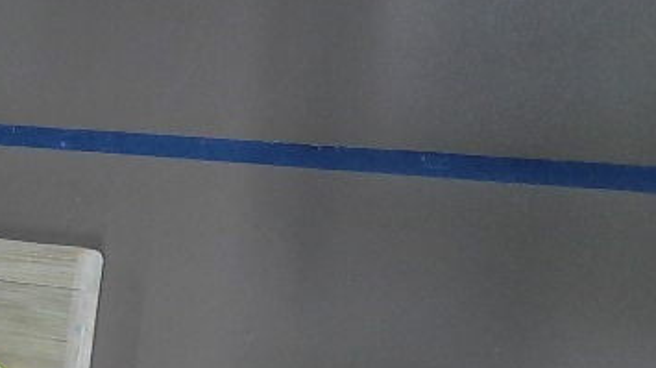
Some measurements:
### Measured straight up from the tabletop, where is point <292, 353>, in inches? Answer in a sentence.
Measured up from the tabletop, point <292, 353> is at 0.0 inches.

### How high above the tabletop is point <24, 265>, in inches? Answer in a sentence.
Measured up from the tabletop, point <24, 265> is at 0.6 inches.

